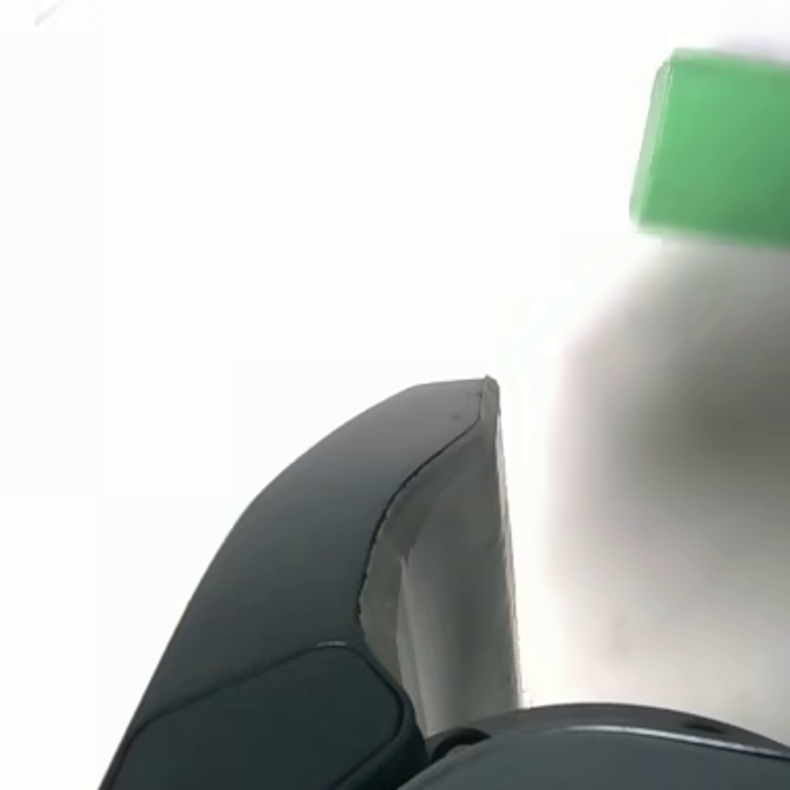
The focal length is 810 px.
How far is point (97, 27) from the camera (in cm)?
22.7
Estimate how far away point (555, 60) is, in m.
0.220
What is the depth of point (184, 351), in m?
0.258
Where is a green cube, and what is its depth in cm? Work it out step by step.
Location: (741, 130)
Endpoints: (721, 236), (753, 60)
Apparent span = sqrt((753 - 721)^2 + (236 - 60)^2) = 179 px
Real span ≈ 4.1 cm
Depth = focal length * real span / apparent span = 810 * 4.1 / 179 = 18.6 cm
